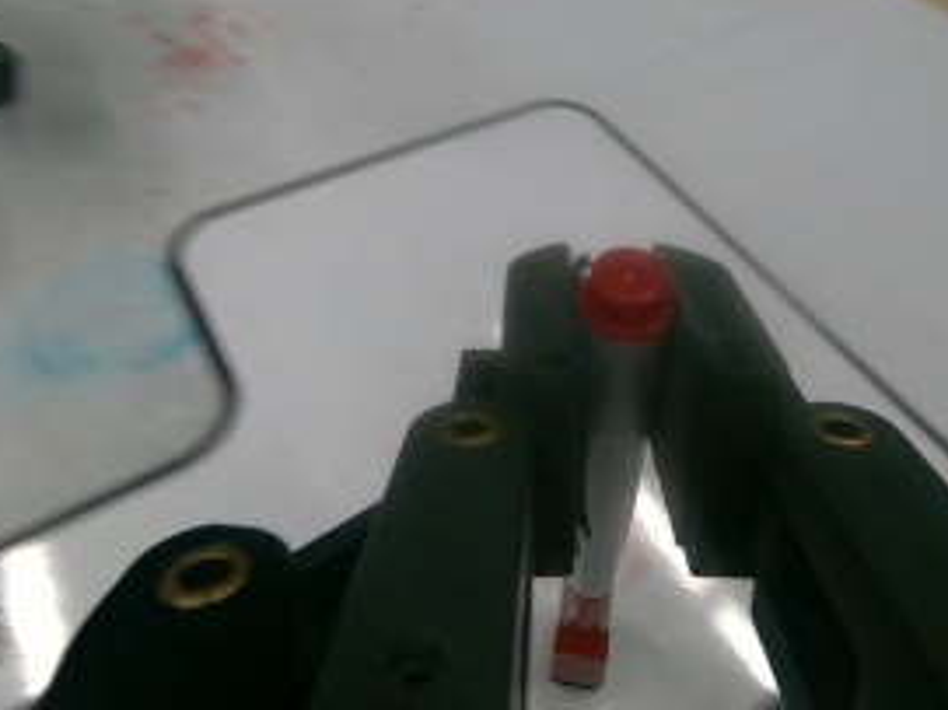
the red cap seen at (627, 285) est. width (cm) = 1
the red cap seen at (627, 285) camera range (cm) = 9
